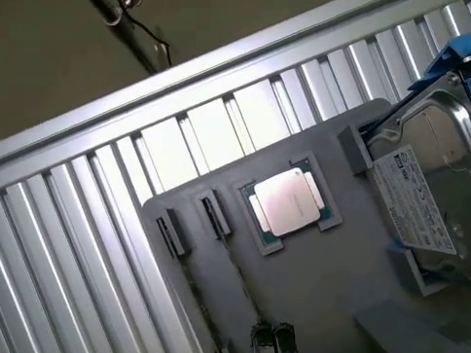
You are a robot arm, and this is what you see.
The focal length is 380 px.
1. To drag the hard drive away from the centre of the photo, which way should it be pulled, left or right?
[A] right
[B] left
A
2. Sweeping your eyes across the image from left to right, which do you reach first, the hard drive or the square silver processor?
[A] the hard drive
[B] the square silver processor
B
3. To move the holder at (319, 273) farther from the middle of the picture, which way would it have to go, right or left?
[A] left
[B] right
B
4. Suppose a radar at the camera lens pinged once. Would the echo off the hard drive arrive before the echo off the square silver processor?
[A] no
[B] yes
B
5. Is more or less of the holder at (319, 273) found on the photo's left half than on its right half?
[A] more
[B] less
B
6. Were both items moved onto the same ray from the camera without changing their distances, which would be the occluded one, the hard drive or the square silver processor?
[A] the square silver processor
[B] the hard drive
A
